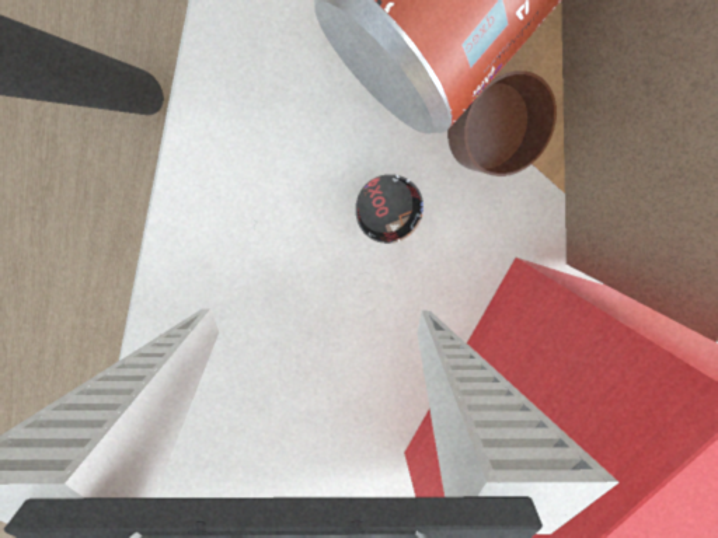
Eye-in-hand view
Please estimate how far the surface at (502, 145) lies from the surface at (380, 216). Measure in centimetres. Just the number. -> 7.4
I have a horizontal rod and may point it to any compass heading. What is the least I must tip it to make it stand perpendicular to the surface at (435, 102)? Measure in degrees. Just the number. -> 34
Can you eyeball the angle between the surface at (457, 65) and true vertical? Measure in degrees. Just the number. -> 61
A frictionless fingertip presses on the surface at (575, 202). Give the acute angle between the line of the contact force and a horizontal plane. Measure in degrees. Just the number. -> 0
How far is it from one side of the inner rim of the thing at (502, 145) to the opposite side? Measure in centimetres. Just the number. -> 4.1
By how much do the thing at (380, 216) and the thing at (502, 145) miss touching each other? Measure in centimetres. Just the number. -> 2.6
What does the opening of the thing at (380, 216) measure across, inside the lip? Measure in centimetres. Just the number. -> 3.3
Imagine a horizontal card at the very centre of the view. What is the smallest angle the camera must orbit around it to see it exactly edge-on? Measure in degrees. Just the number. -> 65
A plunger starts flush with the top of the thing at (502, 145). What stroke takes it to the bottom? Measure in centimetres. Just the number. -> 1.9
